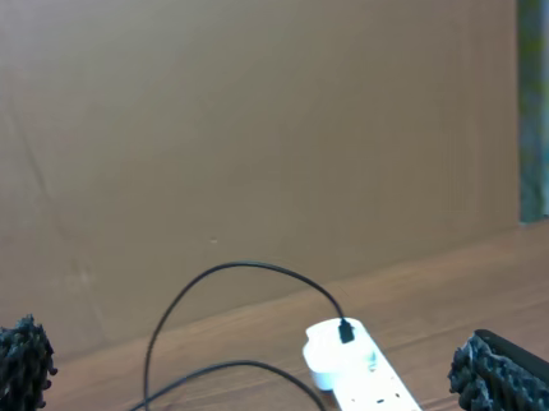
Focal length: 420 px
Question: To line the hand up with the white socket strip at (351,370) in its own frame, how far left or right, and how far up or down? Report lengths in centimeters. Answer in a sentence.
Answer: In the gripper frame, pointing the fingers straight at the white socket strip at (351,370) calls for a shift of 8.3 cm to the right and 25.0 cm down.

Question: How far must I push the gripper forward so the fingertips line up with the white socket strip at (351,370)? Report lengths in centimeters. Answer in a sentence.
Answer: The axial distance from the jaws to the white socket strip at (351,370) is 22.5 cm.

